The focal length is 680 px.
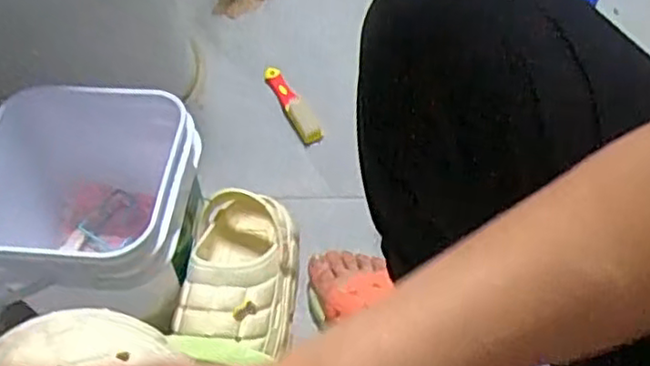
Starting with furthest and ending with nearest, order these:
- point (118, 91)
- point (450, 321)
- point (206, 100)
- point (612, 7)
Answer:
point (612, 7), point (206, 100), point (118, 91), point (450, 321)

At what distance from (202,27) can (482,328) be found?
33.13 inches

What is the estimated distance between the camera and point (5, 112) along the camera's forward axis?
722 mm

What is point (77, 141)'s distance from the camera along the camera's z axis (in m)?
0.76

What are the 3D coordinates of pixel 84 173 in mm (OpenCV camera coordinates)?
(-280, -11, 794)

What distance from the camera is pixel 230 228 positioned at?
0.81 meters

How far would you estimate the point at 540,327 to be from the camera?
0.935 feet

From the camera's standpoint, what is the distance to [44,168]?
78.4 cm

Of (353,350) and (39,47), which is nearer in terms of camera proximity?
(353,350)

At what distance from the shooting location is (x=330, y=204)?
2.840ft

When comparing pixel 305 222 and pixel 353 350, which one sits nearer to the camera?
pixel 353 350

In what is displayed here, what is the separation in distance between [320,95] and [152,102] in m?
0.29

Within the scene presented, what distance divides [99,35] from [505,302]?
760 mm

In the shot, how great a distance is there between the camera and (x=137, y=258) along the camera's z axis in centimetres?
61.2

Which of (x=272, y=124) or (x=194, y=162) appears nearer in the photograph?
(x=194, y=162)

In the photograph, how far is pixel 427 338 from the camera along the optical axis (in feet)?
0.92

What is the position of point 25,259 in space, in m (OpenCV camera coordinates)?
(-0.266, 0.067, 0.607)

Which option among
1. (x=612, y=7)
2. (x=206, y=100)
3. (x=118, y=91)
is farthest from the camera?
(x=612, y=7)

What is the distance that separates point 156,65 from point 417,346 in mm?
769

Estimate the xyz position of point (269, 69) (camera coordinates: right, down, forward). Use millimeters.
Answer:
(-81, -165, 993)

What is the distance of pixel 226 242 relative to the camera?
80.1 cm

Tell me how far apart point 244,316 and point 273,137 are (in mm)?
319

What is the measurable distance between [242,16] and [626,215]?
0.91 meters
